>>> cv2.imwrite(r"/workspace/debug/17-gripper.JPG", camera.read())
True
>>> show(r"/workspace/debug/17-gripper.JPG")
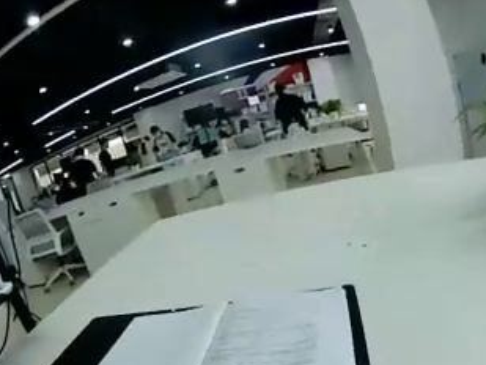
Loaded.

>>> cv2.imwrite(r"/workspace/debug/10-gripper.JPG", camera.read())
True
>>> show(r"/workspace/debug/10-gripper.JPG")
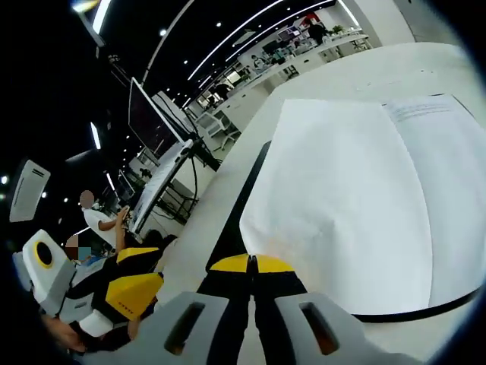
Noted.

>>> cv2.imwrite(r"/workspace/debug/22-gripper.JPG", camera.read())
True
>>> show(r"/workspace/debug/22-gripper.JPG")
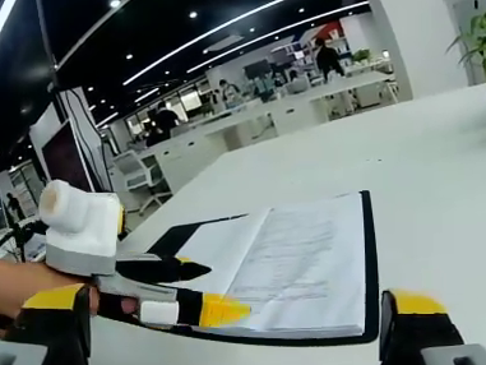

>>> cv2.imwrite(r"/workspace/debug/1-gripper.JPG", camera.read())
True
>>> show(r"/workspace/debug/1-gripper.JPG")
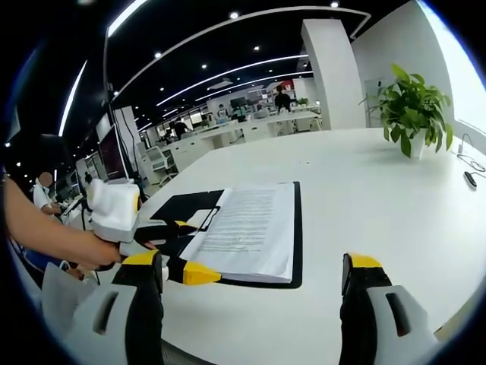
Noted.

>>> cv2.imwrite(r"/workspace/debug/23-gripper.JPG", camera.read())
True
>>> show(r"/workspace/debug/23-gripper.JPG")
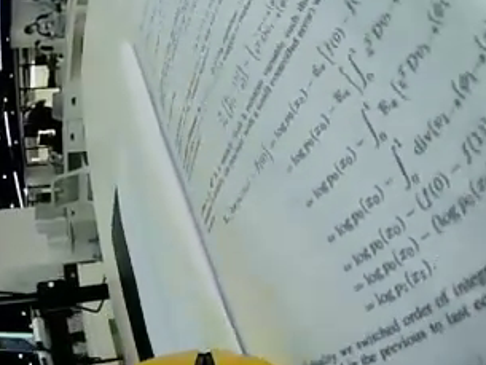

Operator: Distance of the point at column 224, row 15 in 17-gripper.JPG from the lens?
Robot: It's 4.63 meters away.
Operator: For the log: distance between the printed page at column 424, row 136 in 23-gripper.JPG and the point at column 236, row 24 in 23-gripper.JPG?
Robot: Just about 0.07 meters.
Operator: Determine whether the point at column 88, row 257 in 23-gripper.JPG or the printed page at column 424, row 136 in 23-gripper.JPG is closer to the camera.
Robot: The printed page at column 424, row 136 in 23-gripper.JPG is closer.
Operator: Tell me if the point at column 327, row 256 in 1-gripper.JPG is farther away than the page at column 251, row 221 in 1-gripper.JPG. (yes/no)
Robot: no
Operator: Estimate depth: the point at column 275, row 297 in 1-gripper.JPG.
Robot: 0.18 meters, roughly.
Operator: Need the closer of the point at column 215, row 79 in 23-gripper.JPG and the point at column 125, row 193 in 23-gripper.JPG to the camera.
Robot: The point at column 215, row 79 in 23-gripper.JPG is closer to the camera.
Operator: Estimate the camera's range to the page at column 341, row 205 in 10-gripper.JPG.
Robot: Close to 0.15 meters.
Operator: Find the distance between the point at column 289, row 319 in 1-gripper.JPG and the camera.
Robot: It's about 0.15 meters away.
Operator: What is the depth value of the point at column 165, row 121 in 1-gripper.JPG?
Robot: It's about 5.04 meters away.
